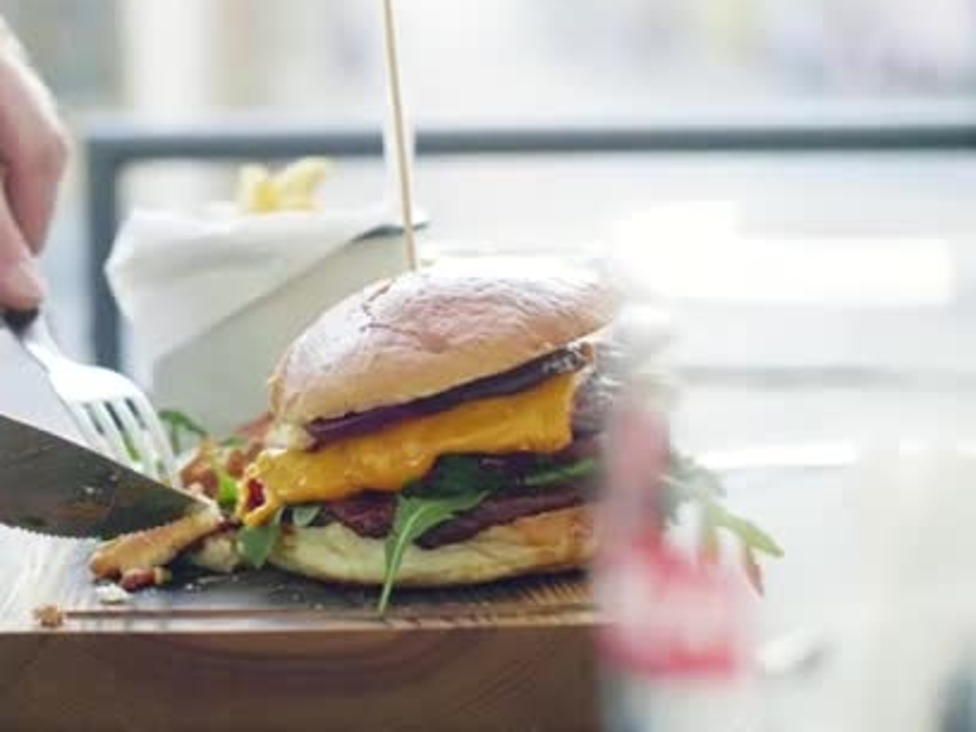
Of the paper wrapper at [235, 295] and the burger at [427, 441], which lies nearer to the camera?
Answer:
The burger.
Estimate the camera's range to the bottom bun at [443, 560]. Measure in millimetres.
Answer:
Close to 844 mm.
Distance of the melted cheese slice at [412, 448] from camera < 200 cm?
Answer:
yes
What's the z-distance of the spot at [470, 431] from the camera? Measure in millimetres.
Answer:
Looks like 856 mm.
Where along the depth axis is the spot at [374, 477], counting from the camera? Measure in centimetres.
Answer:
Looks like 85.9 cm.
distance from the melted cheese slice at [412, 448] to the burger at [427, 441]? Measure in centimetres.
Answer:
That's roughly 0.5 cm.
